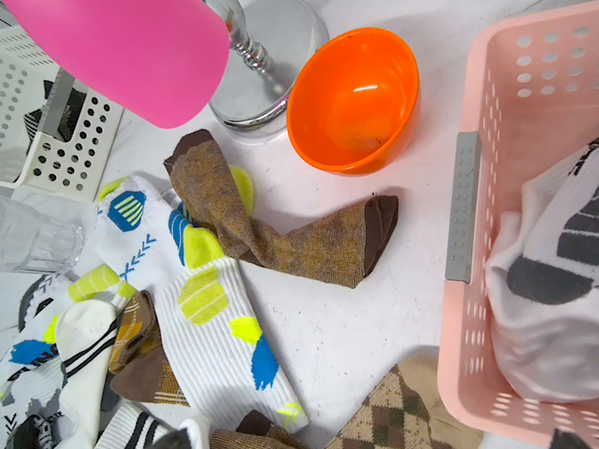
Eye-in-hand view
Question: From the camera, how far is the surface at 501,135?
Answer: Somewhere near 253 millimeters.

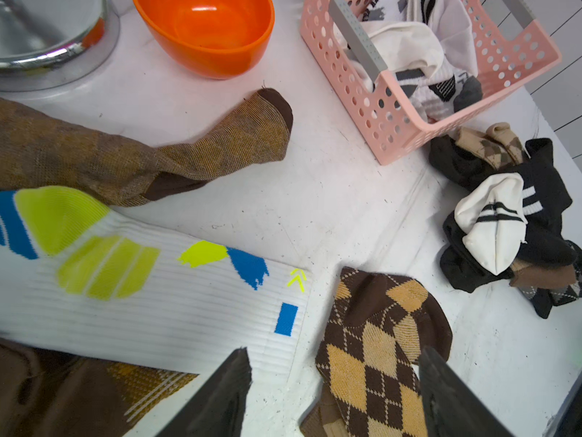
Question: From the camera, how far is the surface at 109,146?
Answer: Somewhere near 192 millimeters.

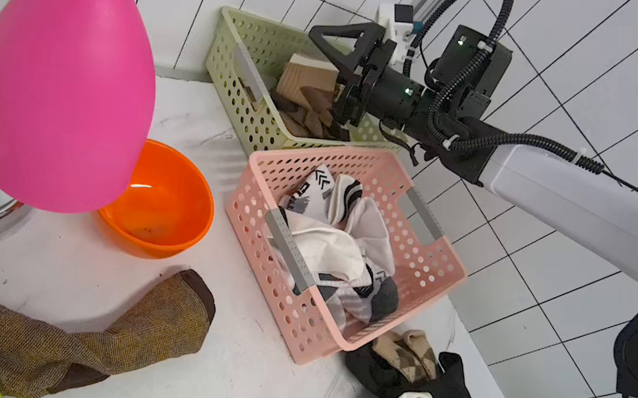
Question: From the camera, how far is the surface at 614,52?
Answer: Somewhere near 591 millimeters.

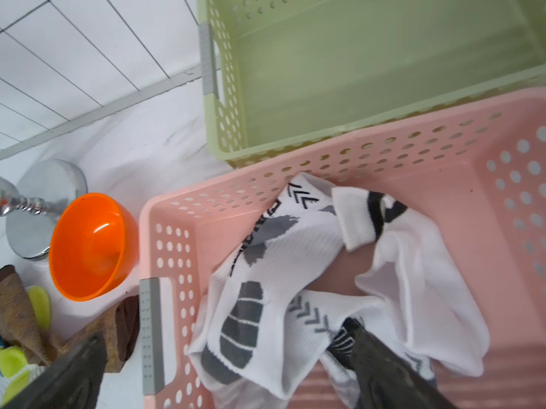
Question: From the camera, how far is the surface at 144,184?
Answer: Somewhere near 318 millimeters.

